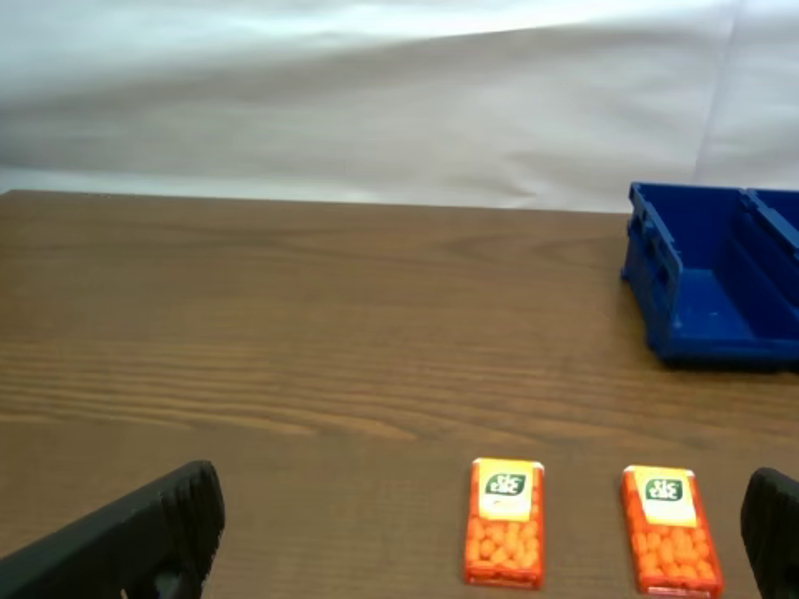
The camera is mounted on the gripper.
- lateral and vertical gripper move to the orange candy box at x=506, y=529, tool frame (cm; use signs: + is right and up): 1.0, -13.9
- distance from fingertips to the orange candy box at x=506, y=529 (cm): 17.9
